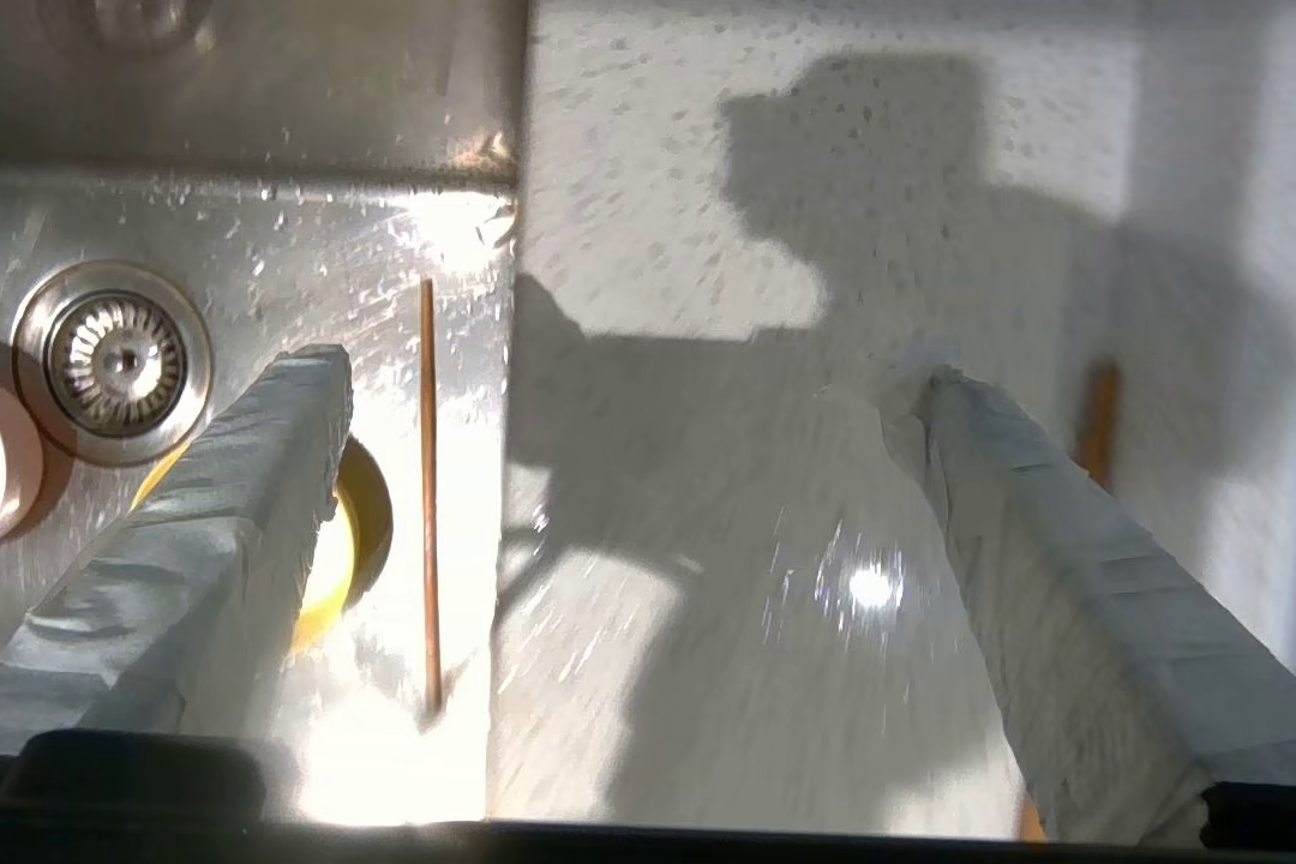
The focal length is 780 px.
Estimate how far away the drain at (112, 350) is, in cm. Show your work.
True size: about 12.1 cm
Edges: (112, 262), (112, 465)
Size in the image = 465 - 262 = 203 px
Distance from the camera = focal length * true size / size in the image = 780 * 12.1 / 203 = 46.5 cm
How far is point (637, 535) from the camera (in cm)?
21.7
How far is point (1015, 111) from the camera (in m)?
0.210
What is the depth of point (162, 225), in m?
0.455
